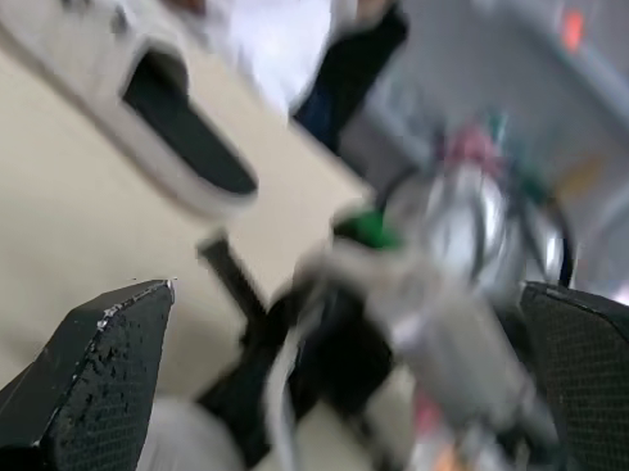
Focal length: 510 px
Prompt: Where along the depth axis is point column 429, row 330, counting from the camera?
(A) 135 millimetres
(B) 268 millimetres
(C) 532 millimetres
Response: (A)

Prompt: Any idea how far point column 154, row 307 is from point column 102, row 430?
(A) 46 millimetres
(B) 29 millimetres
(C) 114 millimetres
(D) 72 millimetres
Response: (B)

Prompt: From where this photo was taken, how far away is point column 207, row 204?
(A) 229 millimetres
(B) 352 millimetres
Response: (B)

Prompt: Which is closer to the camera if you compare point column 95, row 352 and point column 154, row 307?
(A) point column 154, row 307
(B) point column 95, row 352
Response: (B)

Prompt: For the log: distance between point column 5, row 318 and point column 95, row 352?
(A) 166 millimetres
(B) 94 millimetres
Response: (A)

Prompt: What's the range from the camera to point column 102, row 430?
(A) 113 millimetres
(B) 67 millimetres
(C) 191 millimetres
(D) 322 millimetres
Response: (B)

